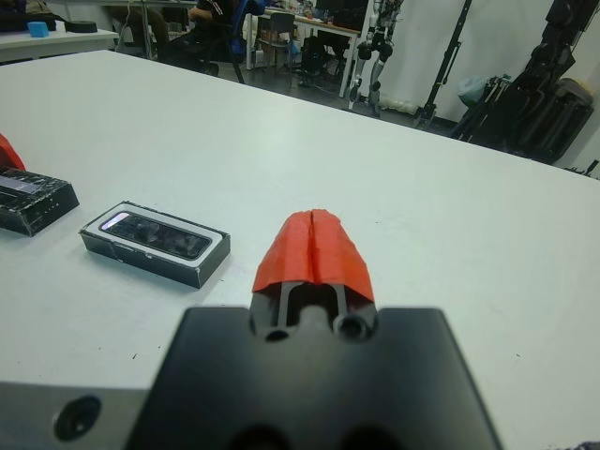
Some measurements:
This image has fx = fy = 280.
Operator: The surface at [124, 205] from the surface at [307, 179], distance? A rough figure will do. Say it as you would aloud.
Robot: Twenty-one centimetres
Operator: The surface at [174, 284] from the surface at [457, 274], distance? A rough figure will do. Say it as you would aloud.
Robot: Twenty-six centimetres
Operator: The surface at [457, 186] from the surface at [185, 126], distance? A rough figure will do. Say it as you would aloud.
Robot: Forty-three centimetres
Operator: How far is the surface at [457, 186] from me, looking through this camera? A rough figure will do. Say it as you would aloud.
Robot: Forty-three centimetres
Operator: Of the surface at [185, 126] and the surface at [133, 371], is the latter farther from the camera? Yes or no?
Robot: No
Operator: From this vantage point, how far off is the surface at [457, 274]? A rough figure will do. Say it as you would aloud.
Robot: Twenty-eight centimetres
